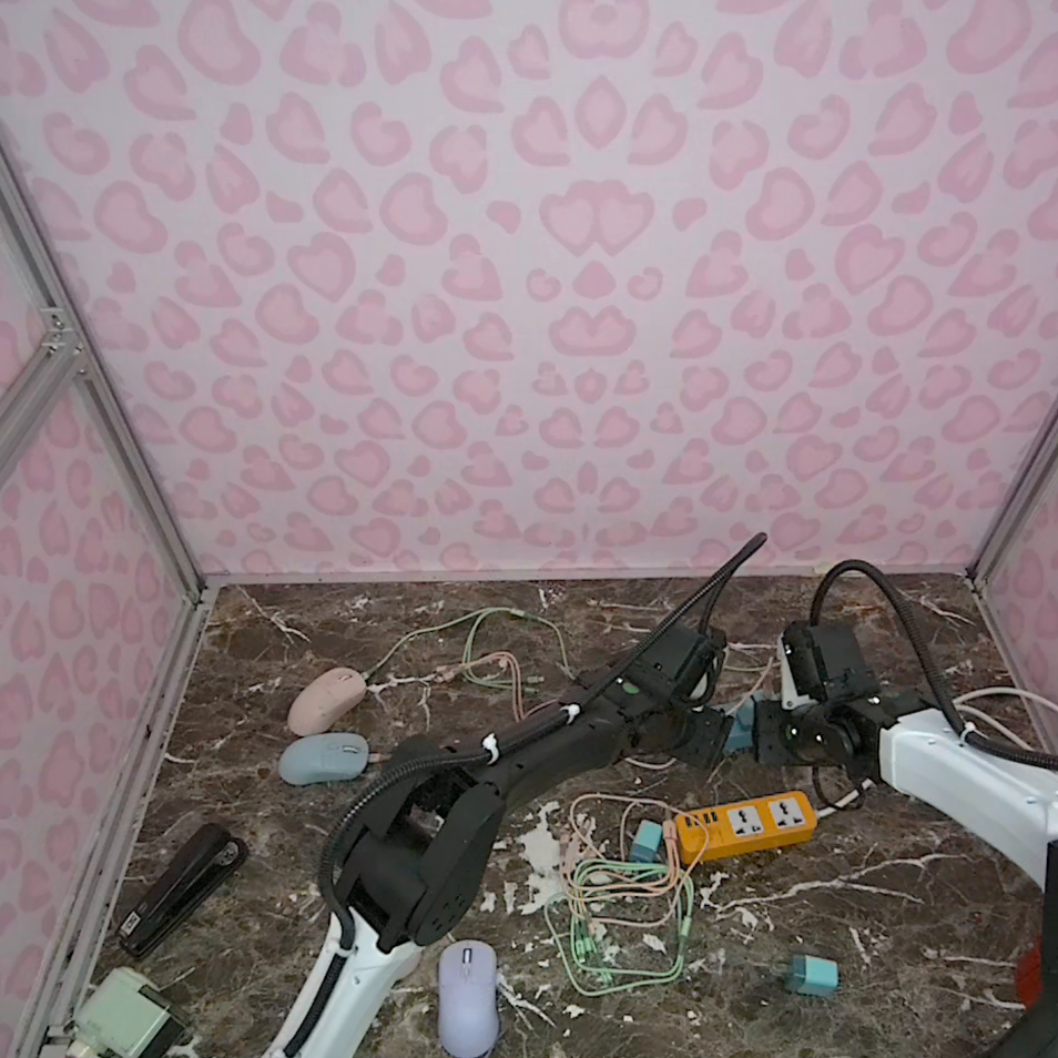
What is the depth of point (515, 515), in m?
1.20
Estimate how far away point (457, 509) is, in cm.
119.5
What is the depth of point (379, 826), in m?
0.59
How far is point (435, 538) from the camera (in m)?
1.23
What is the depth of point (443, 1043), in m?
0.82
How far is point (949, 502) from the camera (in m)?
1.19
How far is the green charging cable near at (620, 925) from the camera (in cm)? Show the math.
Edge pixels: (546, 925), (693, 925)
True span ≈ 15.9 cm
Span in pixels = 693 - 546 = 147 px
Focal length ≈ 830 px
Depth = focal length * true span / span in pixels = 830 * 15.9 / 147 = 89.8 cm
